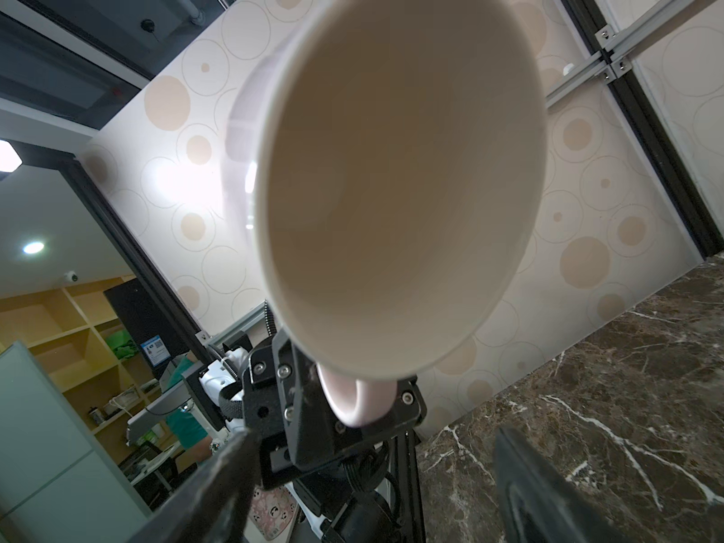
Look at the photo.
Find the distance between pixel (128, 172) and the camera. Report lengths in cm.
Pixel (128, 172) sits about 69.6 centimetres away.
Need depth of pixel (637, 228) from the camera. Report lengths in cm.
Looks like 61.6 centimetres.
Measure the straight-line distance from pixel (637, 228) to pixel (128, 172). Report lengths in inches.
Roughly 43.7 inches.
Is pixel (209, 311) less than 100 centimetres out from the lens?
yep
